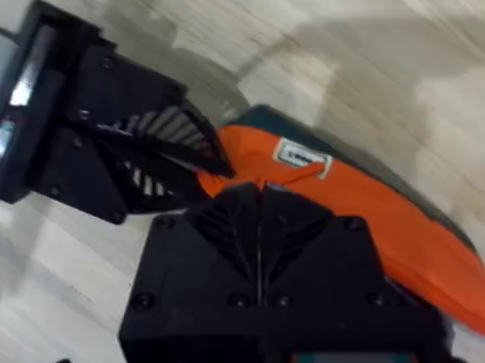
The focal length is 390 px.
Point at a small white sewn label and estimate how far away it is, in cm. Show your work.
Pixel: (293, 154)
Edges: (275, 147), (329, 168)
Span in pixels = sqrt((329 - 275)^2 + (168 - 147)^2) = 58 px
Real span: about 3.8 cm
Depth = focal length * real span / span in pixels = 390 * 3.8 / 58 = 25.6 cm
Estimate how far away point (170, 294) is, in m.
0.113
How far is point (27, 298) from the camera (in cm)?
38.3
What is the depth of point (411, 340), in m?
0.096
